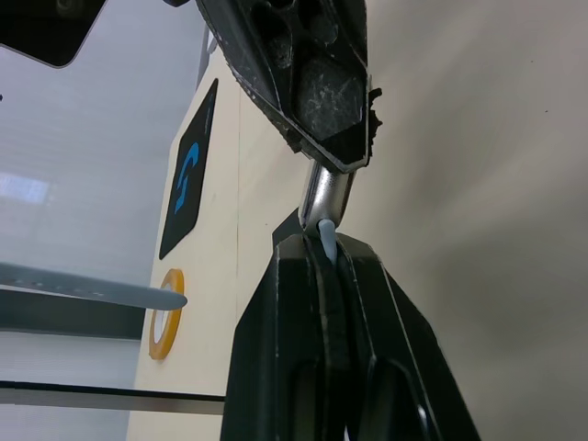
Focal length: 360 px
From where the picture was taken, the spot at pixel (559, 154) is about 10.0 cm away.
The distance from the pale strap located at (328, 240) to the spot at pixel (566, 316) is 6.6 cm.
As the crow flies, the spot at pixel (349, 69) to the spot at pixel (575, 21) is 9.0 cm.
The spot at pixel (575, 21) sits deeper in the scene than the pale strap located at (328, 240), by 2.6 cm.
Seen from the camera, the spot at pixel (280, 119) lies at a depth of 6.7 cm.
